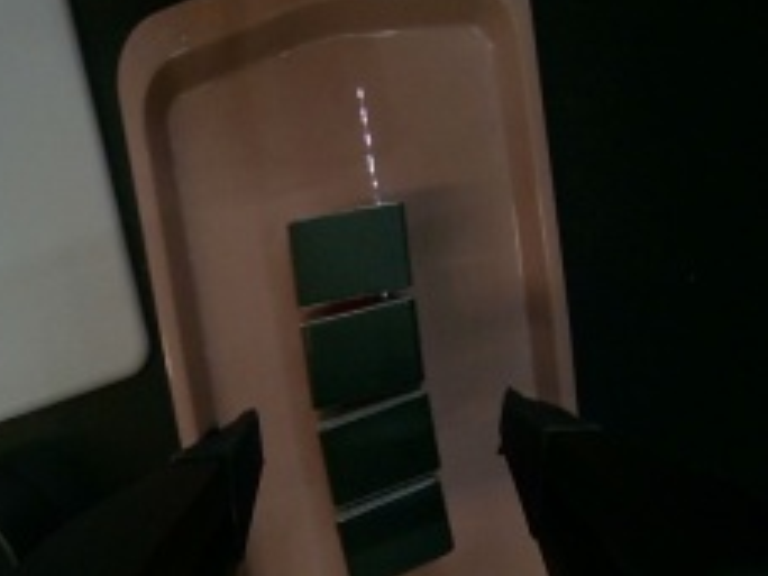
the sushi roll maximum length ... 3.8 centimetres
3D dist the pink tray near column 328, row 109 to the sushi roll near column 368, row 392 ... 8.6 centimetres
the pink tray/the sushi roll closer to camera ... the sushi roll
